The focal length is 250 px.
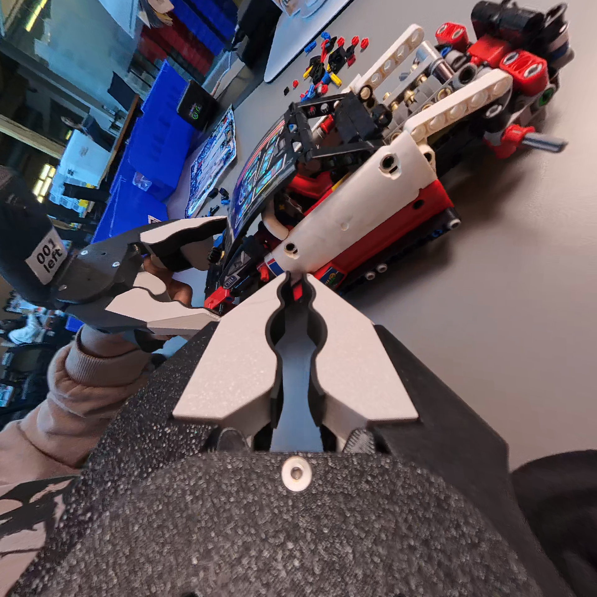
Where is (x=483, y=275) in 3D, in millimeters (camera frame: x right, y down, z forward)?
(91, -12, 123)

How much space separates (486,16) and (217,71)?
5020 millimetres

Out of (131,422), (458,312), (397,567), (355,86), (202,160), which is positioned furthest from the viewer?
(202,160)

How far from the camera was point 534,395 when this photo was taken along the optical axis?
10.1 cm

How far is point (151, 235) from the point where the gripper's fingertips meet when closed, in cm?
16.8

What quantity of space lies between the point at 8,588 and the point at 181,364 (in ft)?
0.862

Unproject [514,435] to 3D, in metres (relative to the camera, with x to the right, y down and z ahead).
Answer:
(0.087, 0.055, 0.101)

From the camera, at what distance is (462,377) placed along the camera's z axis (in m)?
0.118

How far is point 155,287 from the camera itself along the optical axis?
238 millimetres

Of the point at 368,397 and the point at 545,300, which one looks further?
the point at 545,300

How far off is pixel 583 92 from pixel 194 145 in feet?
2.185

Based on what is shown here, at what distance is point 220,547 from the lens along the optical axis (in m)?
0.041

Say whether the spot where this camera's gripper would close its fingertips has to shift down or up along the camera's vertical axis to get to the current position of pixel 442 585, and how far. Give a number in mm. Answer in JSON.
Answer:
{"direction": "down", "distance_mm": 57}

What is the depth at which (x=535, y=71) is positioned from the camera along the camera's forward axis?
0.312 feet

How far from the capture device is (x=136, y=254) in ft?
0.731

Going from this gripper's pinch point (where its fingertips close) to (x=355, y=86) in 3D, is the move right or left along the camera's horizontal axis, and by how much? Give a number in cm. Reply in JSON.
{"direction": "right", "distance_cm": 3.4}

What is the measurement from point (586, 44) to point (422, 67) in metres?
0.073

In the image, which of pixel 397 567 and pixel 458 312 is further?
pixel 458 312

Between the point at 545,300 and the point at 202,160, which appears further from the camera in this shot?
the point at 202,160

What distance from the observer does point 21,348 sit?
360.1cm

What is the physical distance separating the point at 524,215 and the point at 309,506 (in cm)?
14.9

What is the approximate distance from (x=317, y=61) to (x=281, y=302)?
32.3 cm

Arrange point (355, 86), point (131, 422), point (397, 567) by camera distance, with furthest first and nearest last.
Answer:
1. point (355, 86)
2. point (131, 422)
3. point (397, 567)

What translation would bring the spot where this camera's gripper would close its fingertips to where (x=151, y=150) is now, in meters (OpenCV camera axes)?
(-0.325, -0.312, 0.402)

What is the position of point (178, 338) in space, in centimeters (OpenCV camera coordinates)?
(-17.1, 5.7, 35.6)

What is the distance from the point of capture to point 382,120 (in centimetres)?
12.2

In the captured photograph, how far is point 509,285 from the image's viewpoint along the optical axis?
115 millimetres
